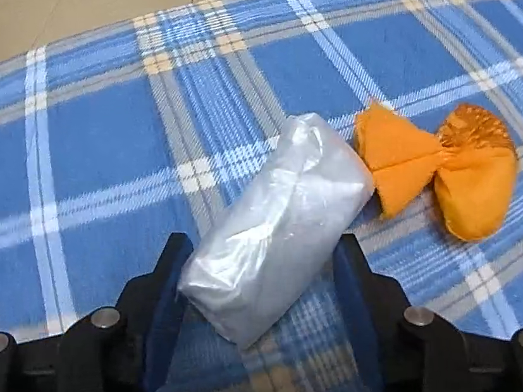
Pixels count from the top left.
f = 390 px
I'd like to know the width of the plastic bag @ (270,243). Give it in cm.
Answer: 3.0 cm
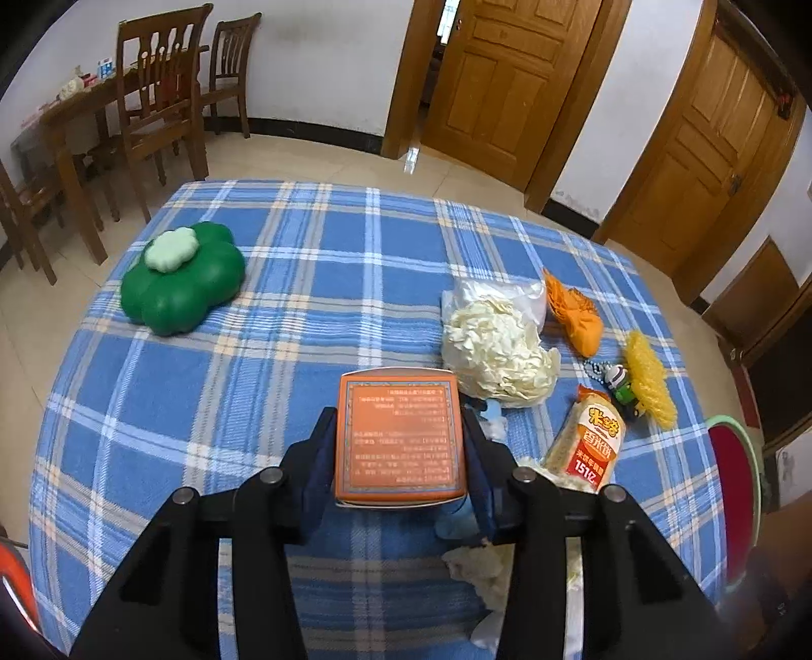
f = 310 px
I'd like to know the width of the orange box @ (399,436). Give it in cm.
Answer: 4.2 cm
